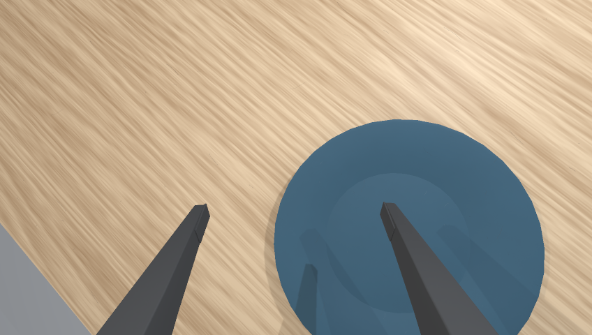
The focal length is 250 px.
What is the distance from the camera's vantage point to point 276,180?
0.871ft

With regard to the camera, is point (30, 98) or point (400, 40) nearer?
point (400, 40)

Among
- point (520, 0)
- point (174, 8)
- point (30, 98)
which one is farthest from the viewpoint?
point (30, 98)

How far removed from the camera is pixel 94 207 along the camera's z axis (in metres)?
0.295

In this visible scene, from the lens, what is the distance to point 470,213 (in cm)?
23.1

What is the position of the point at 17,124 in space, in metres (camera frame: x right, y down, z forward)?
(-0.349, -0.054, 0.318)

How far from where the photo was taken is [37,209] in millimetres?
307

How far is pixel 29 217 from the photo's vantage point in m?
0.308

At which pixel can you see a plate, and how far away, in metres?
(438, 199), 0.238 metres

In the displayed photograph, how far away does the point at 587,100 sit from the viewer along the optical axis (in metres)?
0.228

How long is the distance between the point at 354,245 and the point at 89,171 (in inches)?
12.33

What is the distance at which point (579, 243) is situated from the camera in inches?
8.76

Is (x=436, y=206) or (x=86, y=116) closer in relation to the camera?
(x=436, y=206)

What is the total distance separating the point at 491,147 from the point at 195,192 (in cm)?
30.0

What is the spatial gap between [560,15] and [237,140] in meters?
0.331

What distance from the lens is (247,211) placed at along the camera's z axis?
26.8cm

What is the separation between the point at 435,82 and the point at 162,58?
0.976 ft

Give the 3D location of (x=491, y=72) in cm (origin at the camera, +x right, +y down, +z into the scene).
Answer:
(18.5, -9.0, 24.1)
